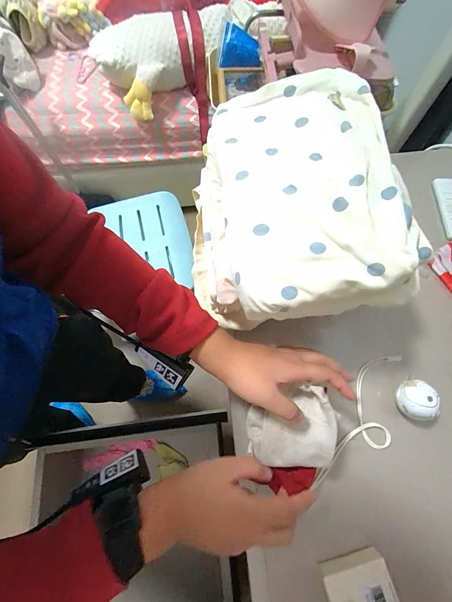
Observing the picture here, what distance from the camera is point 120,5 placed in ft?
3.646

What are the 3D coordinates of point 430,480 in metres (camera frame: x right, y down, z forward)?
(0.333, 0.293, 0.433)

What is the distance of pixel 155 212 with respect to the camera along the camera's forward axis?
88.8cm

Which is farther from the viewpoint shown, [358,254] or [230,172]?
[230,172]

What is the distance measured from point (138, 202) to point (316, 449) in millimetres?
872

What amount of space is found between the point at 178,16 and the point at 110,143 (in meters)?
0.460

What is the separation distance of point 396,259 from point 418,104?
69.6cm

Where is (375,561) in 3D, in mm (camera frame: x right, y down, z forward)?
(165, 287, 293)

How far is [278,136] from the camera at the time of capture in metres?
0.313

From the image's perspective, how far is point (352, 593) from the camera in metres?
0.281

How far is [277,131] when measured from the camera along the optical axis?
319mm

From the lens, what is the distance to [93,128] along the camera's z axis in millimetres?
996

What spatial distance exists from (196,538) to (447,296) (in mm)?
477

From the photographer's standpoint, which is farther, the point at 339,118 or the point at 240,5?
the point at 240,5

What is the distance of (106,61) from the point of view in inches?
33.85

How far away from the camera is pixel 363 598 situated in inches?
11.04

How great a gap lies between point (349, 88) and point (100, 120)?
0.998 metres

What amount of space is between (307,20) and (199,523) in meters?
0.842

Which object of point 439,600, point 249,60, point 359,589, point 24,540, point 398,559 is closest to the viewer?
point 24,540

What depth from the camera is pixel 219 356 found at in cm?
27.7

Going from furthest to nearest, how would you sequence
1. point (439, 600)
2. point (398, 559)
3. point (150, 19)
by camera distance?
point (150, 19) > point (398, 559) > point (439, 600)

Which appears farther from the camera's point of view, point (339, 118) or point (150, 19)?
point (150, 19)

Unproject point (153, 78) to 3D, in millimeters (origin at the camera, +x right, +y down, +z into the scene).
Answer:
(-236, -730, 870)
